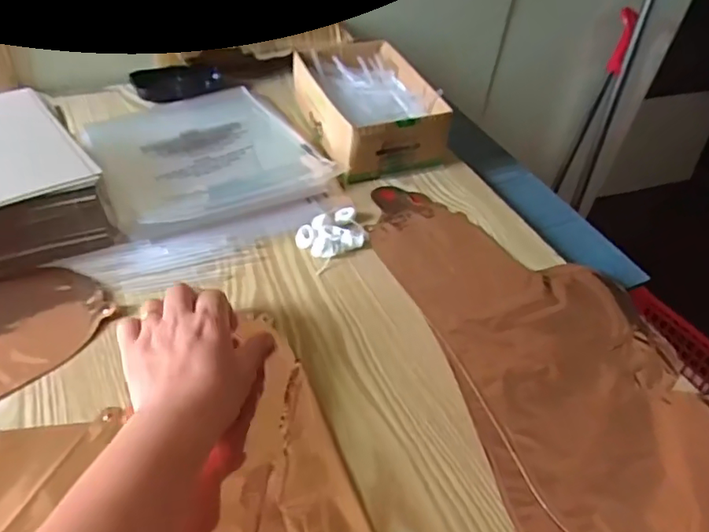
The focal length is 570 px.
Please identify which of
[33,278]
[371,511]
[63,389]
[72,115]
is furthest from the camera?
[72,115]

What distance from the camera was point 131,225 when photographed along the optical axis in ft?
1.778

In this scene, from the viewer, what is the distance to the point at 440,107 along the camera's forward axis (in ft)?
2.107

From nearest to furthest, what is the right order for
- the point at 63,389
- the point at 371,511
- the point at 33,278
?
1. the point at 371,511
2. the point at 63,389
3. the point at 33,278

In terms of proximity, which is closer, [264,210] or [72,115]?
[264,210]

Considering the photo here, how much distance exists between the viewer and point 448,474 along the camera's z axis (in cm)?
39.4

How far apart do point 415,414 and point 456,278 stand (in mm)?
163

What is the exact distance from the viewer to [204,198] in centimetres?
58.5

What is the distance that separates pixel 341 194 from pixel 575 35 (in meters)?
0.816

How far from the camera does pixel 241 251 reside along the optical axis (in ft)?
1.771

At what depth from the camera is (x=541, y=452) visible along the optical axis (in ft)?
1.350

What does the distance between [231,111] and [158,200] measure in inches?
7.68

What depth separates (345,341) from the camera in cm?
47.1

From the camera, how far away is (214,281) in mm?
509

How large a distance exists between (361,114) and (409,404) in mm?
342

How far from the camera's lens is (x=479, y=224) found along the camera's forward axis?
0.605m

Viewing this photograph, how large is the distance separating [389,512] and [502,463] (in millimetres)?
91

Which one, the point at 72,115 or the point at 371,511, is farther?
the point at 72,115

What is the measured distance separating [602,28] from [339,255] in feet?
2.869

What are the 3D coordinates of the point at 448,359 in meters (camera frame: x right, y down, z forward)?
(0.077, 0.077, 0.465)

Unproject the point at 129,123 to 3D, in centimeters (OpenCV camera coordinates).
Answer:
(-26.5, -16.8, 66.9)

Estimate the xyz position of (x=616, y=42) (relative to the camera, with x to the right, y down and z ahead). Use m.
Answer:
(0.510, -0.434, 1.097)

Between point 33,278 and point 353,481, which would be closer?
point 353,481
